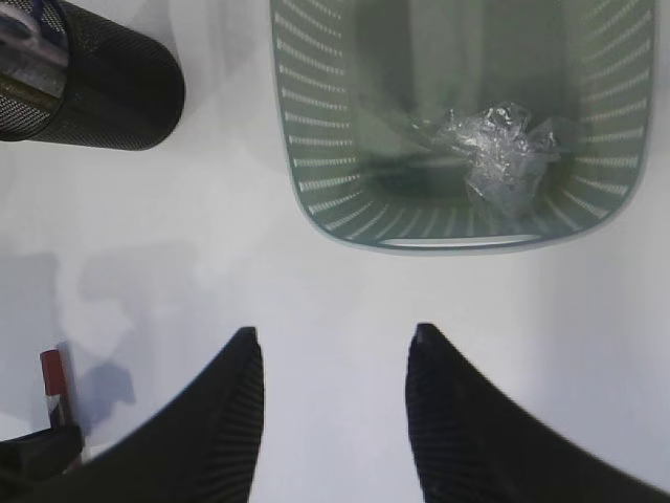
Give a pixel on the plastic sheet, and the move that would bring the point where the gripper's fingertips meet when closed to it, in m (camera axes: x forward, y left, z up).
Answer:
(501, 150), offset (0.130, -0.081, 0.065)

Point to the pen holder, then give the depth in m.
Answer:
(95, 80), 0.277 m

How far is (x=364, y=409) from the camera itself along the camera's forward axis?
337mm

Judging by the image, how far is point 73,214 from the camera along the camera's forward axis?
1.275ft

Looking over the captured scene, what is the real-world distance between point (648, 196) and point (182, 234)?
0.953ft

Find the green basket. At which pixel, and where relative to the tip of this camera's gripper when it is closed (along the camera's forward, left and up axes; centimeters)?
(315, 198), offset (13.1, 1.0, 4.2)

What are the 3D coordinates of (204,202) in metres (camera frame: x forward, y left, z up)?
(0.357, 0.092, 0.020)

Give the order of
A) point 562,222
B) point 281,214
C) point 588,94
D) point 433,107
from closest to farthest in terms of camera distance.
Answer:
point 562,222 → point 588,94 → point 433,107 → point 281,214

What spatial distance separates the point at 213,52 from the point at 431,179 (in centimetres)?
17.0

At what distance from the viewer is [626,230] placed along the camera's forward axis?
0.284 m

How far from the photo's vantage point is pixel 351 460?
0.342 metres

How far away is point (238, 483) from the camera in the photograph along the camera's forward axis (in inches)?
3.60

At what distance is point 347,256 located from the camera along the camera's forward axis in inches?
13.02

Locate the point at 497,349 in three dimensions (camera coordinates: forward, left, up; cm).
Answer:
(30.9, -9.6, -7.1)

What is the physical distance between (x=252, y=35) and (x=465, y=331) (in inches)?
9.14

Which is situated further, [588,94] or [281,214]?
[281,214]

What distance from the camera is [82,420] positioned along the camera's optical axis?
402mm

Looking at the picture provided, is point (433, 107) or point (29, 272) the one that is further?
point (29, 272)

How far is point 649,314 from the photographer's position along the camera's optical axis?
284 millimetres

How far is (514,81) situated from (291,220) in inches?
6.27
